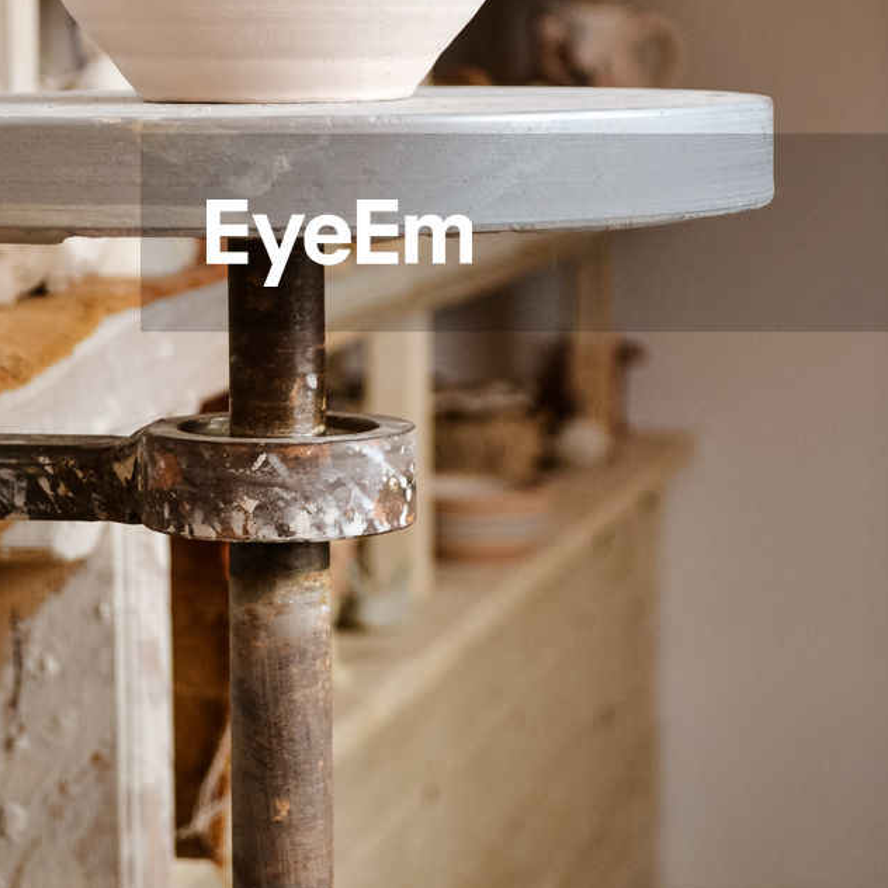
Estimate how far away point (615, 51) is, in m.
2.93
